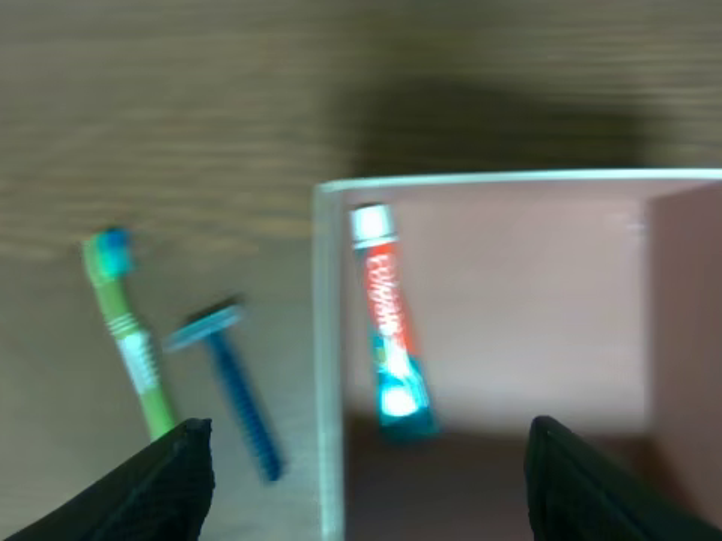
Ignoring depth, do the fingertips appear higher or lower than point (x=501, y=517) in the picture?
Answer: higher
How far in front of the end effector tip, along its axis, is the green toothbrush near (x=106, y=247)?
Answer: 0.221m
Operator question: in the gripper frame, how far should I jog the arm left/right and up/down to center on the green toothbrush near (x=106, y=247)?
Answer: left 0.164m; down 0.053m
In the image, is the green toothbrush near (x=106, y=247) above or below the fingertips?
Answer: above
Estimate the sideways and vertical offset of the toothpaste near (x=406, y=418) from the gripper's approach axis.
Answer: right 0.031m; down 0.148m
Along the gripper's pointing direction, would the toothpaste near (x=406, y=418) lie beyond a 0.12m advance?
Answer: yes
